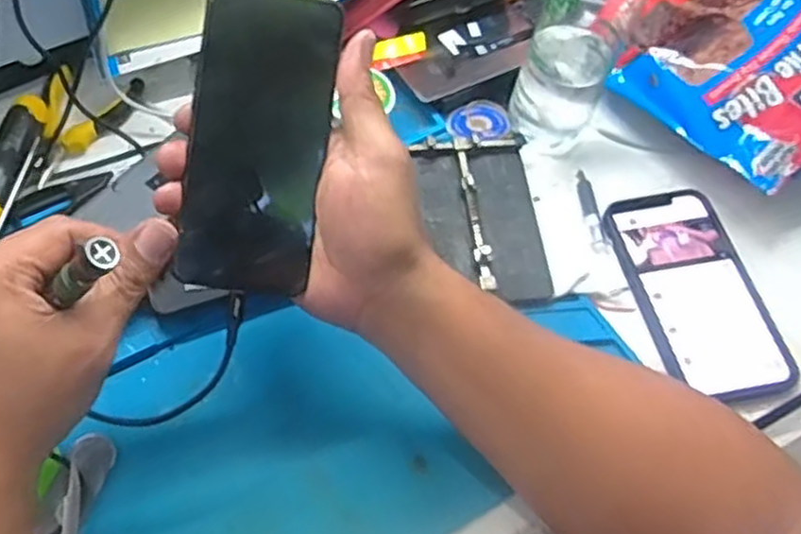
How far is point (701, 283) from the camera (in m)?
0.470
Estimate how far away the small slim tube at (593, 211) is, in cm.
51.8
